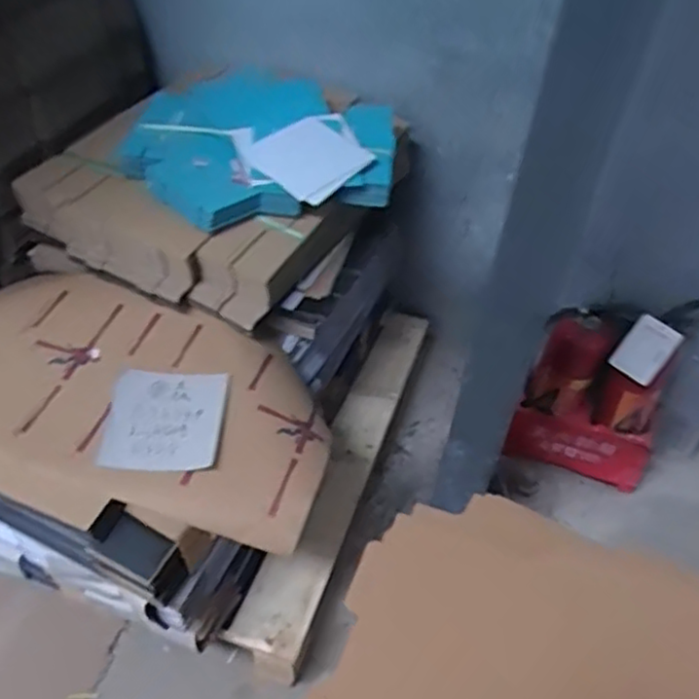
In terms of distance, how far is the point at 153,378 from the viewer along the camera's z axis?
118.7 cm

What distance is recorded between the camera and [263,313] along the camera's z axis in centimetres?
124.4

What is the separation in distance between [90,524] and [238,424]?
0.27 m

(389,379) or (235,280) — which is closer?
(235,280)

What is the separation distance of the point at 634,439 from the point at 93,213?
50.75 inches

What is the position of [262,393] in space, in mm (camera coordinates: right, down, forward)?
(-149, 76, 1200)

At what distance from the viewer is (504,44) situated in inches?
64.31

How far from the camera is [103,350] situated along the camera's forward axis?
1.24 meters

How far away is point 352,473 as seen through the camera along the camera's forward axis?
1.59m

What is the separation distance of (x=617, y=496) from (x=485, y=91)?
3.494ft

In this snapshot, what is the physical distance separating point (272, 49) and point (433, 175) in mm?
517

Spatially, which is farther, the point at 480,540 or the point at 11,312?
the point at 11,312

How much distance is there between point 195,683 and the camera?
134.0cm

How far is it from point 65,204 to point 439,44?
3.120ft

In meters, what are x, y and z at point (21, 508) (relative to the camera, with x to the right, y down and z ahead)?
(-0.482, 0.234, 1.032)

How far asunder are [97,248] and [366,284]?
1.853 feet

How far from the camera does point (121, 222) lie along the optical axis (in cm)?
130.2

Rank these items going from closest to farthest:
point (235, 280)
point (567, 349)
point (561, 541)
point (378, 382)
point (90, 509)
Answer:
point (561, 541), point (90, 509), point (235, 280), point (567, 349), point (378, 382)

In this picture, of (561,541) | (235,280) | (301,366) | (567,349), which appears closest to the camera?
(561,541)

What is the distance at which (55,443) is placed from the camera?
3.582 feet

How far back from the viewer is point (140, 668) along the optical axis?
4.404 ft

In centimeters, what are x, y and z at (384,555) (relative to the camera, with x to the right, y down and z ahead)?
(4.2, 24.8, 84.6)

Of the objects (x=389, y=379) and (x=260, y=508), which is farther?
(x=389, y=379)
